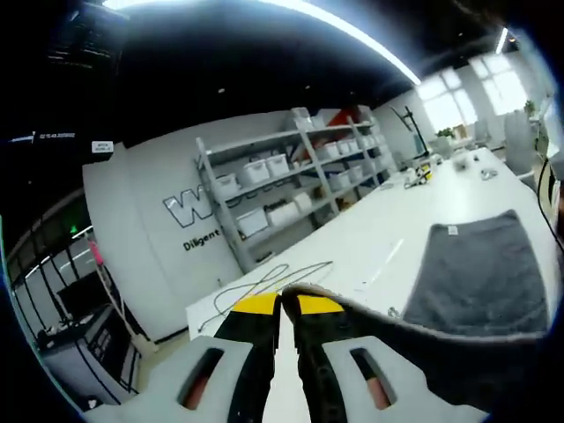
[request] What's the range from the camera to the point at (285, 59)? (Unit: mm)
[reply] I'd say 1982 millimeters.
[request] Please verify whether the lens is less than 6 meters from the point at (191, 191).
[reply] yes
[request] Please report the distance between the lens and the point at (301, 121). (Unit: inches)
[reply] 106.4 inches.
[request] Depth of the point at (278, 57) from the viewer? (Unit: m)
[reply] I'd say 1.891 meters.
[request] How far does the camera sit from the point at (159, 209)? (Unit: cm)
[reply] That's 205.2 centimeters.
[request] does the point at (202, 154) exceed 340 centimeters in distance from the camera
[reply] no
